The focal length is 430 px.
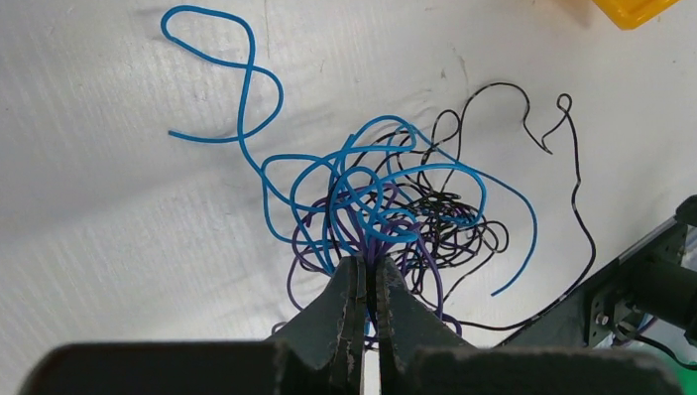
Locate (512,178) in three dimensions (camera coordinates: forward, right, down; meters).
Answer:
(0.309, 0.120, -0.015)

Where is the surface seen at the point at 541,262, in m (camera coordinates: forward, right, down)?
(0.358, 0.166, 0.056)

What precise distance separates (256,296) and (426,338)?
0.166 metres

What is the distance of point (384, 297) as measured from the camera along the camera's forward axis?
102mm

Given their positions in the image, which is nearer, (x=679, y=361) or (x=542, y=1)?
(x=542, y=1)

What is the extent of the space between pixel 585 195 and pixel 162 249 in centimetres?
33.8

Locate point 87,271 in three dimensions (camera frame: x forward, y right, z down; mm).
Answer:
(186, -110, 31)

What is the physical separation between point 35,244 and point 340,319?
14.8 cm

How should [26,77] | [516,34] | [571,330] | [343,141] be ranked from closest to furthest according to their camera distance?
[26,77] → [343,141] → [516,34] → [571,330]

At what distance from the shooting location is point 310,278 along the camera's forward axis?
0.800ft

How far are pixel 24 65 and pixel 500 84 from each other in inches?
9.67

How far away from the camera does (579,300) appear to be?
1.356 feet

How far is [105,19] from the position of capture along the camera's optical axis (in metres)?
0.167

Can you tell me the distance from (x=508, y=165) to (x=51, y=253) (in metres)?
0.269

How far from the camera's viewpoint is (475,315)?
330 millimetres

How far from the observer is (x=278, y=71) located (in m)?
0.204

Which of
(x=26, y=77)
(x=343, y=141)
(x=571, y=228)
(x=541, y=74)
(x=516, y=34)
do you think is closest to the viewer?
(x=26, y=77)

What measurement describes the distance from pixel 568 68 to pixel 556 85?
0.65 inches

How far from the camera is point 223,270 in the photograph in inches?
8.52

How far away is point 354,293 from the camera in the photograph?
0.344 ft

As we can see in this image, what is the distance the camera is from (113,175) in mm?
182

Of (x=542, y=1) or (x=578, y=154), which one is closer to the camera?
(x=542, y=1)

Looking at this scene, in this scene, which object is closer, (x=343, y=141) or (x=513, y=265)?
(x=343, y=141)
